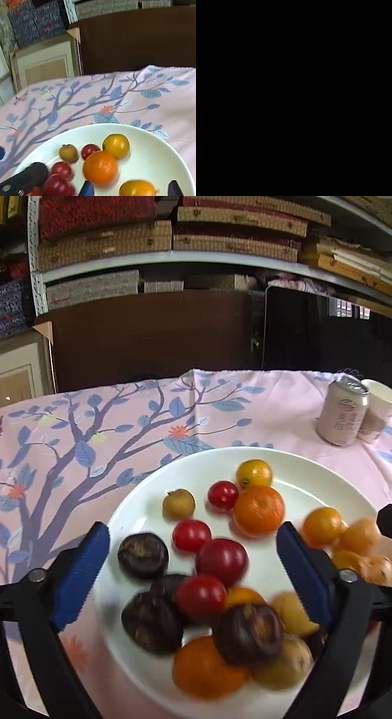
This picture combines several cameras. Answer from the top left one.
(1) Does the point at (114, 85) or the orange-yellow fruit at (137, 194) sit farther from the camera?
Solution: The point at (114, 85) is the farther one.
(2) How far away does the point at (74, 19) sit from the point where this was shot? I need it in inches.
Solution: Depth: 44.0 in.
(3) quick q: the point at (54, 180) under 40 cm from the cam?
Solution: Yep.
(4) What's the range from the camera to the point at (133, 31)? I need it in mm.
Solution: About 973 mm from the camera.
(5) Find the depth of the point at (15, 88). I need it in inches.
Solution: Approximately 58.8 in.
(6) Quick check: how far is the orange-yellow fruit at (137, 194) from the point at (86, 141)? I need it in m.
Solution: Roughly 0.134 m in a straight line.
